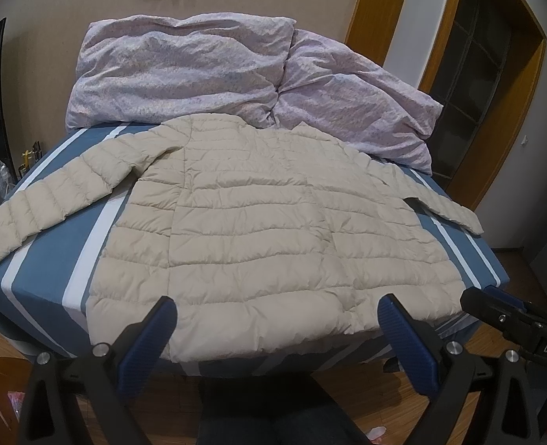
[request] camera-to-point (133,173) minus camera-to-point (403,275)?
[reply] It's 7cm farther away.
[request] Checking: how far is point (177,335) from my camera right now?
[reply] Maybe 20cm.
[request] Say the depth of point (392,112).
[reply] Approximately 62cm.
